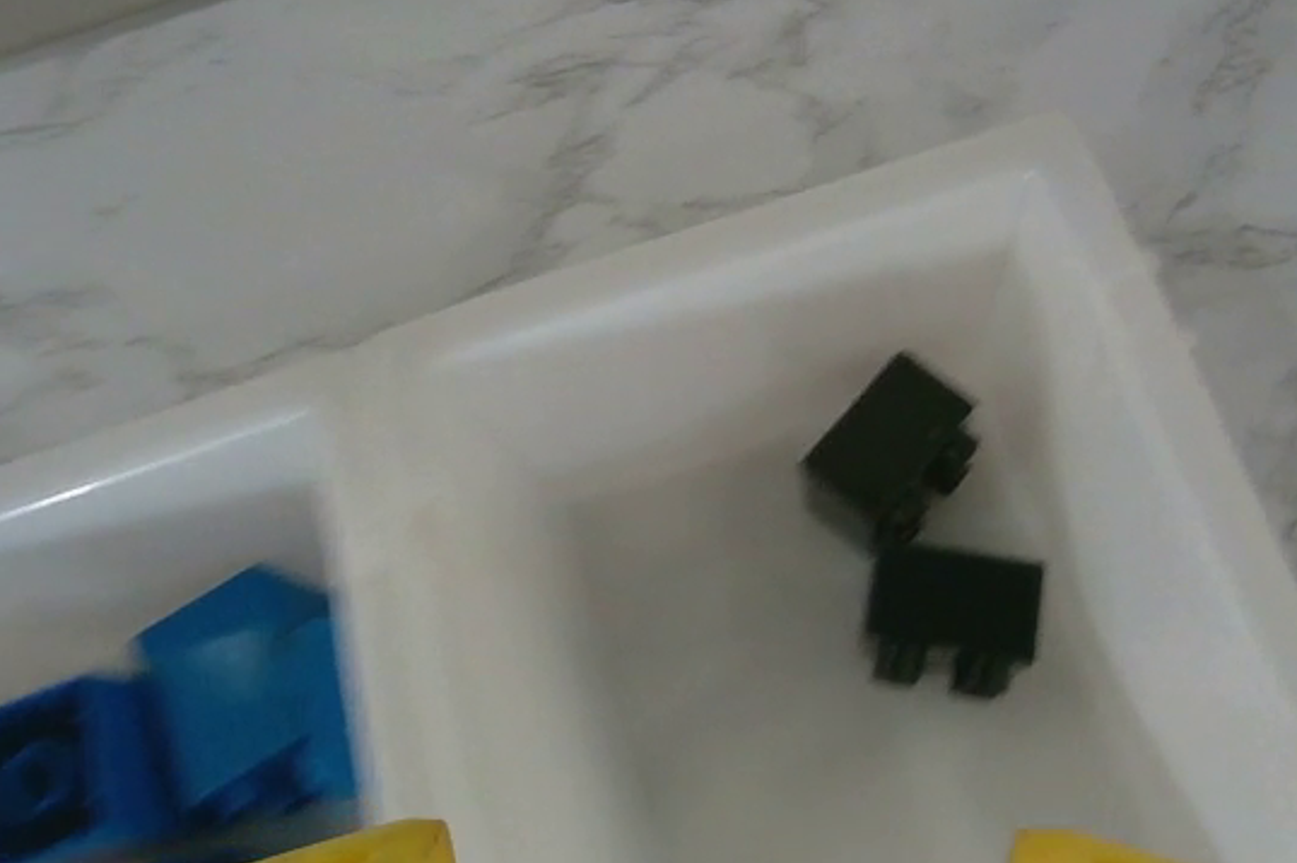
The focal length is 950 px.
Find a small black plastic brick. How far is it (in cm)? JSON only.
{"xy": [936, 599], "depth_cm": 17.4}
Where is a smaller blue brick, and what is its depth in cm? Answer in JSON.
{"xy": [63, 784], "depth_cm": 17.9}
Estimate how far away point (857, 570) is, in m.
0.211
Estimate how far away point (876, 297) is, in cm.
16.5
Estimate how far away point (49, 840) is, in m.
0.177
